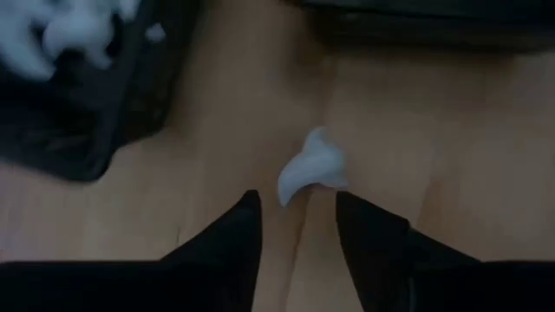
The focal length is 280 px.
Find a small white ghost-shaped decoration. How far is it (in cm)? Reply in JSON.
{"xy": [315, 167], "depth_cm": 11.4}
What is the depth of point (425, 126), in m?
0.116
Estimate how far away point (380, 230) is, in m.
0.073
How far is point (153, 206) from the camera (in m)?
0.119
